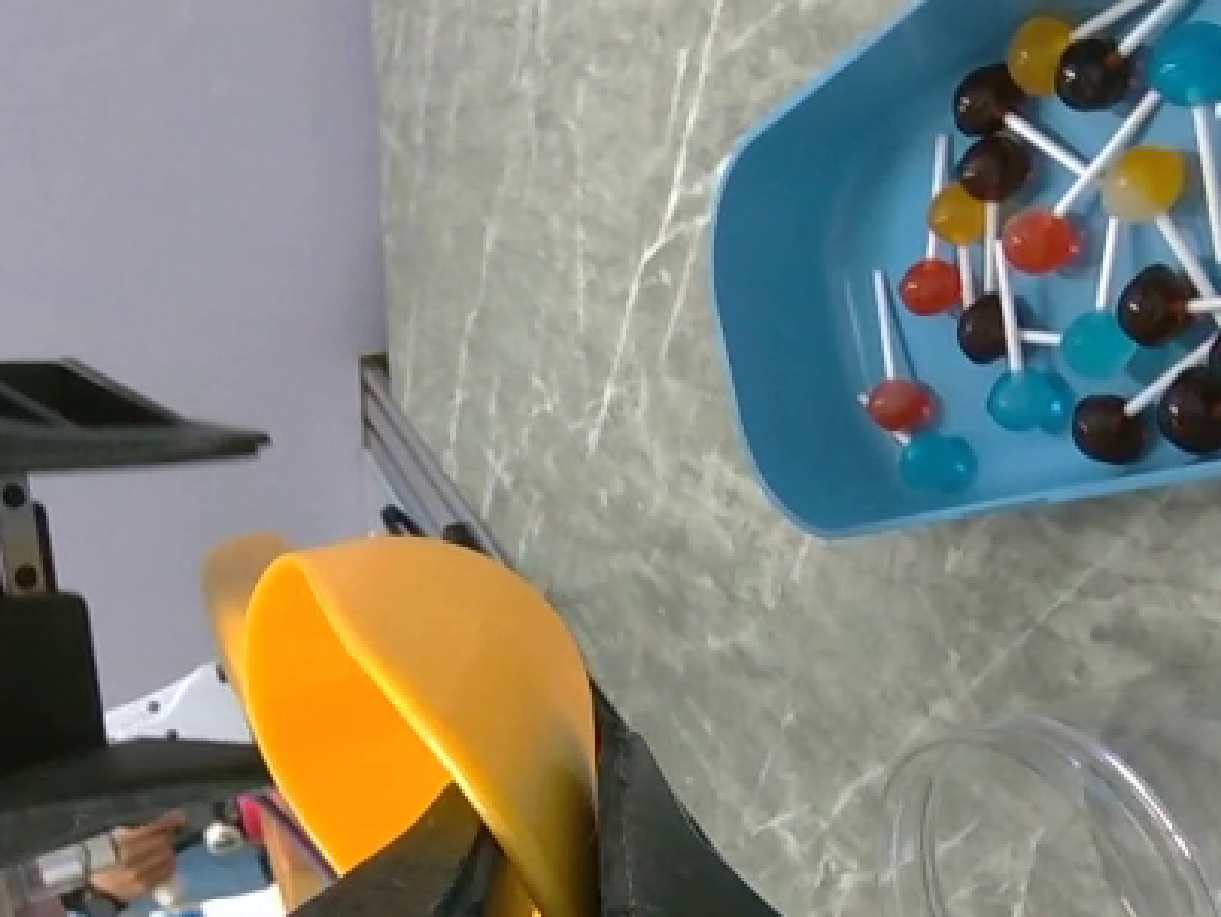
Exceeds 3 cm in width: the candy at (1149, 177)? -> no
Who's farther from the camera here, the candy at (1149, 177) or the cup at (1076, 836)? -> cup
